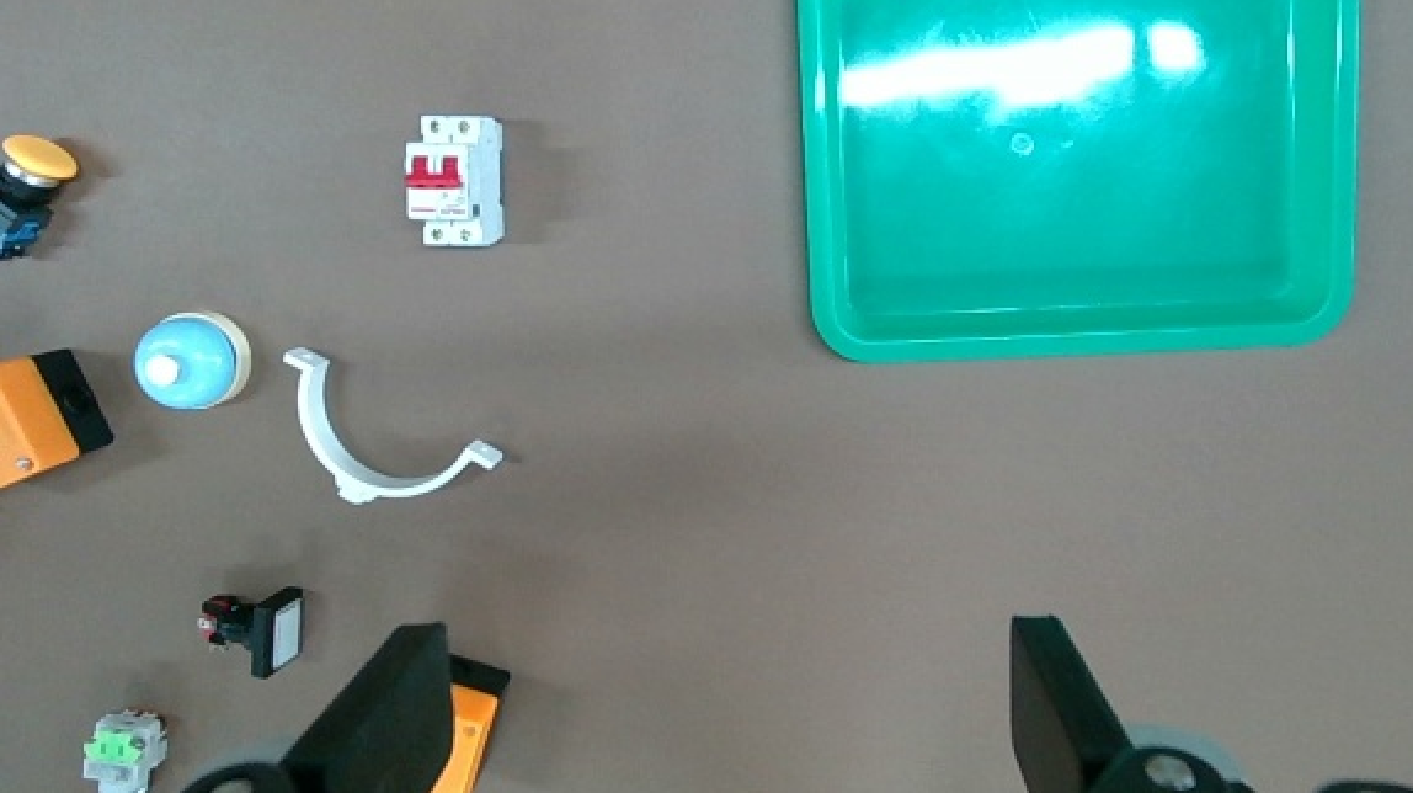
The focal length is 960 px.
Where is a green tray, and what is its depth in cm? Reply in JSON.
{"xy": [1079, 119], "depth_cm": 59.5}
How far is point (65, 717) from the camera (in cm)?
66.4
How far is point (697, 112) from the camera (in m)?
0.602
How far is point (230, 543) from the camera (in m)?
0.645
